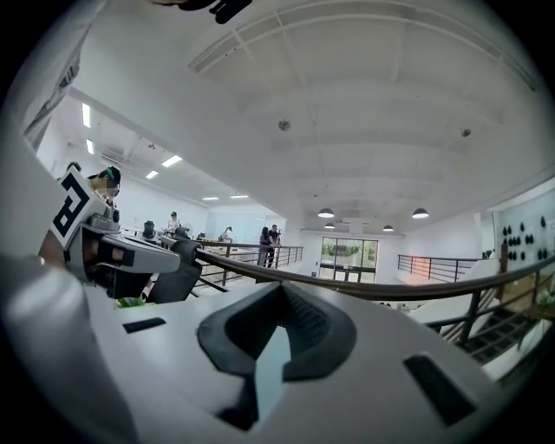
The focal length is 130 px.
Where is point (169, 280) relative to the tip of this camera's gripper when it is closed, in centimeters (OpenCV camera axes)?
(-85.5, 42.7, 65.8)

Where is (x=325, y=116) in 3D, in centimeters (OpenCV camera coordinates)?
(85.7, -198.7, 211.4)

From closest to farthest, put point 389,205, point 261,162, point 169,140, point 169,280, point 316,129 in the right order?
point 169,280 → point 169,140 → point 316,129 → point 261,162 → point 389,205

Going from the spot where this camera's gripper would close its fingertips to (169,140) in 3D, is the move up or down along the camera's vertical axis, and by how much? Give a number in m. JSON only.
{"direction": "up", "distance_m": 1.091}

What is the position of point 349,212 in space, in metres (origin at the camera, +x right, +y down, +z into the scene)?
(3.453, -0.305, 6.197)

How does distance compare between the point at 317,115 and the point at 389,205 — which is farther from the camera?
the point at 389,205

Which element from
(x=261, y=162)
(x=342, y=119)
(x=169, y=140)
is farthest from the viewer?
(x=261, y=162)

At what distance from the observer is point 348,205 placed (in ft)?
18.477

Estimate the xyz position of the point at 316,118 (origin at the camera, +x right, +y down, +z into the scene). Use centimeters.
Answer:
(69.9, -198.5, 218.8)

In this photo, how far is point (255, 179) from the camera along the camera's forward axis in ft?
10.233

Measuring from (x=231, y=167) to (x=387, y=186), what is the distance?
4922mm

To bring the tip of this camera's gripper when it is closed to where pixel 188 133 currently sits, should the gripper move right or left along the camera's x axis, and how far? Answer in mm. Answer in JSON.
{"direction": "left", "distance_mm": 1356}

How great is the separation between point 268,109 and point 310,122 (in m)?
0.899

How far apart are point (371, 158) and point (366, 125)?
1136 mm

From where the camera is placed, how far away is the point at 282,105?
1.965 metres

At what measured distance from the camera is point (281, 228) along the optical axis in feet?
18.592

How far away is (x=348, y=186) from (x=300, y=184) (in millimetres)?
1796

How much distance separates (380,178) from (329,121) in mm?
2622

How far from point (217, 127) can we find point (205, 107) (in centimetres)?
39.8

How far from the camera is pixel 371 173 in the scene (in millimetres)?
3489

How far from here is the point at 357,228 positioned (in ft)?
18.684

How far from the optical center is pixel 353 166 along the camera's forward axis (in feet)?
11.177

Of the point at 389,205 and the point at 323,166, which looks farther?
the point at 389,205

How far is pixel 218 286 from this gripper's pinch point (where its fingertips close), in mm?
976

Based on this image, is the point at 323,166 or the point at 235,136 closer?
the point at 235,136

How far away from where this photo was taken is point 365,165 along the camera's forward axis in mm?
3235

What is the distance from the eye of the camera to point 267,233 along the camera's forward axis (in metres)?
4.502
